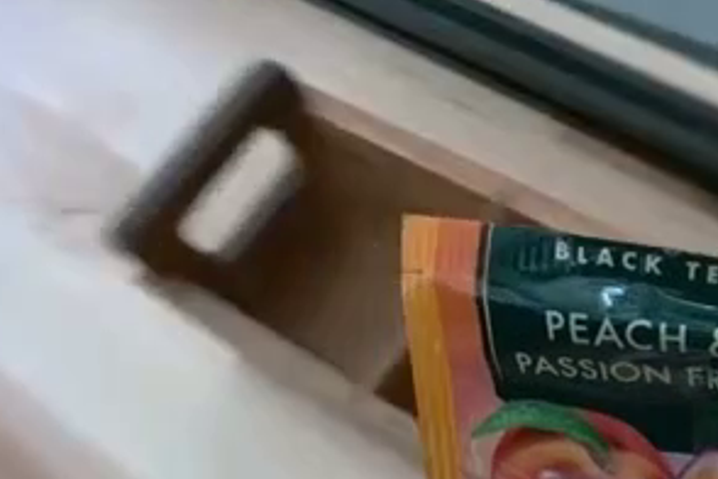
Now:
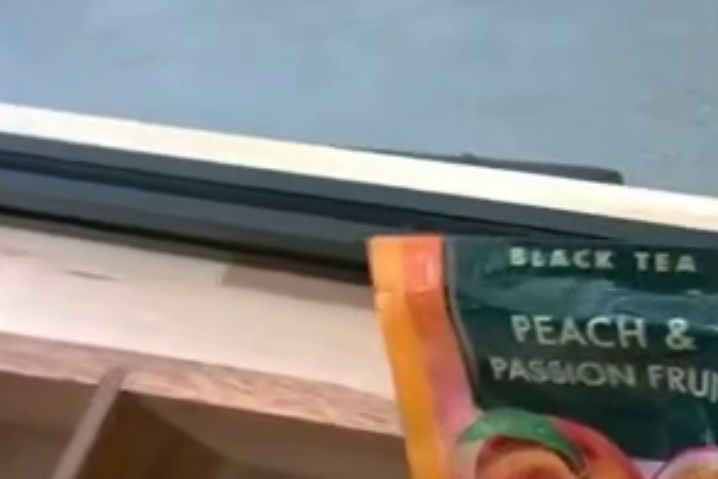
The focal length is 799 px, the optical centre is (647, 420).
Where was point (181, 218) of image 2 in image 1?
[535, 76]
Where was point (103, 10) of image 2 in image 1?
out of view
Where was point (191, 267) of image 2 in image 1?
[530, 115]
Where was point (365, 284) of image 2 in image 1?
[657, 167]
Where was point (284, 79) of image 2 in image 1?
out of view
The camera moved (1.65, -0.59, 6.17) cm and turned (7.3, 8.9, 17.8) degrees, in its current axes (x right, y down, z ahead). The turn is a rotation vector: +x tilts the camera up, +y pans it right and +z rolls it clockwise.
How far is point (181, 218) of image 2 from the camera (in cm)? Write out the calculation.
Match in image 1: (535, 76)
Lens distortion: small
Without the rotation = (535, 76) rotated by (-7.3, -8.9, -17.8) degrees = (328, 247)
Shift in x = 328 − 181 = 147 px
Pixels from centre = 328 − 647 = -319 px
Depth = (focal length × move right − pixels from centre × move ahead) / shift = (799 × 1.65 − (-319) × 6.17) / 147 = (1318.35 − (-1968.23)) / 147 = 3286.58 / 147 = 22.4 cm
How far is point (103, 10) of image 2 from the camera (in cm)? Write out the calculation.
Match in image 1: out of view, so can't triangulate
Estimated depth ≈ 161.8 cm
